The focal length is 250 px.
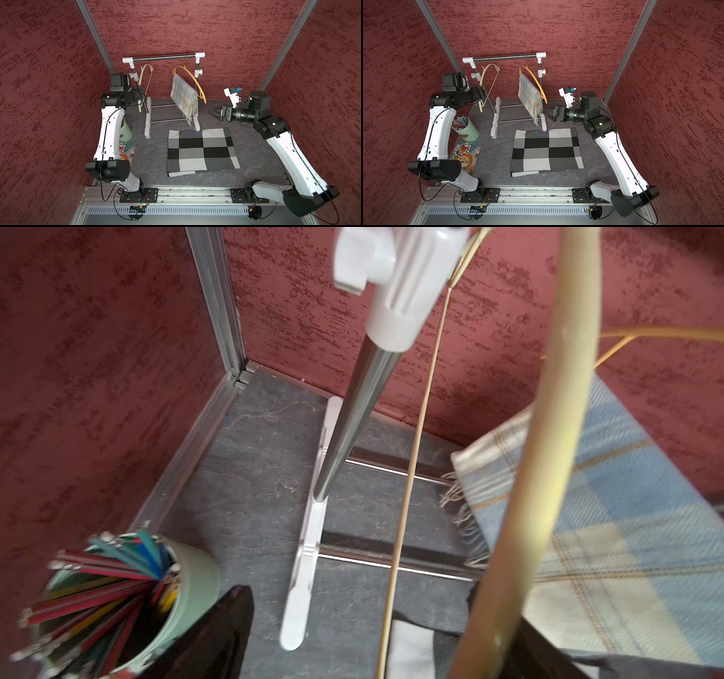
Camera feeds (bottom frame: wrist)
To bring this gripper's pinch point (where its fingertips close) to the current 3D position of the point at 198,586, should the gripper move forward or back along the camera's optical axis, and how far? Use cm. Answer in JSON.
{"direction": "forward", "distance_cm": 18.6}

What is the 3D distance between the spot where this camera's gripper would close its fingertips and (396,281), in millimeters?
112

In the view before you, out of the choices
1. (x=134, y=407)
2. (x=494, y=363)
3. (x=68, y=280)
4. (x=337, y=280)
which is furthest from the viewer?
(x=494, y=363)

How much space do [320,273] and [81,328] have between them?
27.3cm

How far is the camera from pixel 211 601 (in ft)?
1.129

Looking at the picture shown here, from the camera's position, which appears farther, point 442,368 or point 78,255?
point 442,368

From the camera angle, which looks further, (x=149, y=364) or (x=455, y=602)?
(x=455, y=602)

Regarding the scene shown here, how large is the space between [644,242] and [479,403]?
26.7 cm

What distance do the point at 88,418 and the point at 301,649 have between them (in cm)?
38.5

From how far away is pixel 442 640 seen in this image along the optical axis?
418 mm

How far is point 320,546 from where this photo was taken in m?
0.412

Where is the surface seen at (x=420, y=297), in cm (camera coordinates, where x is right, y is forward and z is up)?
(2.4, 10.0, 5.7)

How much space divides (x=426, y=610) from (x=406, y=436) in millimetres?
312

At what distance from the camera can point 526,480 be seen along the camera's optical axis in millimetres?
65

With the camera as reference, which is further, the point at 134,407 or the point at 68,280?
the point at 134,407

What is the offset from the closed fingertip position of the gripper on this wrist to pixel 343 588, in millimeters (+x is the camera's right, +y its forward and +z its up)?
(-27, 319, -160)

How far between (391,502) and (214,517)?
1.000 ft

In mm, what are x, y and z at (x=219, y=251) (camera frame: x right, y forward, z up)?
(-196, 354, 261)

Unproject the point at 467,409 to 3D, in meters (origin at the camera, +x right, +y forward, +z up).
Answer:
(0.218, 0.512, 0.079)

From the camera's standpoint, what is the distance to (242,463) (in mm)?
444

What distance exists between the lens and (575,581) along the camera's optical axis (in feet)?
0.830

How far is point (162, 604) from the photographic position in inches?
9.76

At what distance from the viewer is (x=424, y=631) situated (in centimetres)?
41.8

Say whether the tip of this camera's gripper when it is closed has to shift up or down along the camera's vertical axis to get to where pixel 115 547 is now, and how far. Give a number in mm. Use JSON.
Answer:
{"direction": "down", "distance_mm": 33}

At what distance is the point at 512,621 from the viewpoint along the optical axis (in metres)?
0.065

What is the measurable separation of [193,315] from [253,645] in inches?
18.29

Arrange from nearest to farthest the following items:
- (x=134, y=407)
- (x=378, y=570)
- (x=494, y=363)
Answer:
(x=134, y=407), (x=494, y=363), (x=378, y=570)
